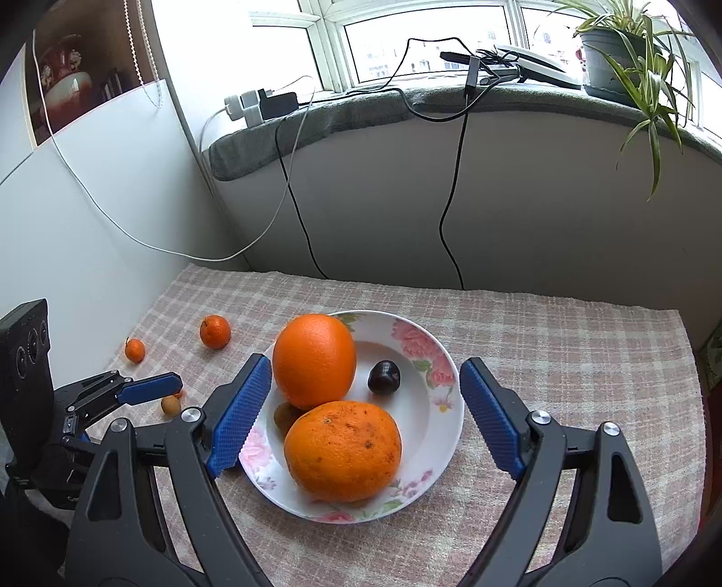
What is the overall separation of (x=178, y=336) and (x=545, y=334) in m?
0.46

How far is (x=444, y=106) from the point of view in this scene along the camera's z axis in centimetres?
26.2

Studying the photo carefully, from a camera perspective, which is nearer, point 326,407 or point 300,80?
point 326,407

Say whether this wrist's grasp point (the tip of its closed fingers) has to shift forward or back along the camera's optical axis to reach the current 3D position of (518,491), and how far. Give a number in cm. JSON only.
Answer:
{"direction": "back", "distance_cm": 8.5}

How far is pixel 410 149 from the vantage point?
1.040ft

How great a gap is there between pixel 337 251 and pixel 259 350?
0.782ft

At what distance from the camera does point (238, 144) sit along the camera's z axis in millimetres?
416

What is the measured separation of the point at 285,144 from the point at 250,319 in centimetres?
25.9

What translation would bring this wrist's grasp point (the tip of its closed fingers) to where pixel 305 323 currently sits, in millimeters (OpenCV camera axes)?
(-44, -8, 72)

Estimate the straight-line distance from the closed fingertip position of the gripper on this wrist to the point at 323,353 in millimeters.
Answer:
64

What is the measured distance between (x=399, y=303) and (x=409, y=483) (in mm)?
187

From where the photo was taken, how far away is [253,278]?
0.39 m

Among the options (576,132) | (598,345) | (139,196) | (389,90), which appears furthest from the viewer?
(139,196)

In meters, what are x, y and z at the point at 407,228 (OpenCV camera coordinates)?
(0.063, -0.082, 0.394)

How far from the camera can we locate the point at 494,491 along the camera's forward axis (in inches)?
5.40

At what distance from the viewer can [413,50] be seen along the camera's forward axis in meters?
0.79

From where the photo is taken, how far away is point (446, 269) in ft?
1.36

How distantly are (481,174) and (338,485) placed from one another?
0.34m

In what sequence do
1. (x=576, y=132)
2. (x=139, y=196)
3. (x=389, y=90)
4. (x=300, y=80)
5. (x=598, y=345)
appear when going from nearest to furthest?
(x=598, y=345) < (x=576, y=132) < (x=389, y=90) < (x=139, y=196) < (x=300, y=80)

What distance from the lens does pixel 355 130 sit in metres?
0.33

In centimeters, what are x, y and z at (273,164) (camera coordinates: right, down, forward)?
(-14.6, -19.8, 40.7)

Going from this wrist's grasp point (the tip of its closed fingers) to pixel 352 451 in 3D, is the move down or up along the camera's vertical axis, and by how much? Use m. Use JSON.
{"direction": "down", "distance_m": 0.053}

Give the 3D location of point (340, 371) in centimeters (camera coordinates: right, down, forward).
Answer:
(-1.6, 6.0, 18.7)

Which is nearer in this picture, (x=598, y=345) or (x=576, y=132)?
(x=598, y=345)

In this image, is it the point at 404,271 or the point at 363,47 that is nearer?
the point at 404,271

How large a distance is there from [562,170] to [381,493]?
14.64 inches

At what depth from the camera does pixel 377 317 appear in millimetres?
243
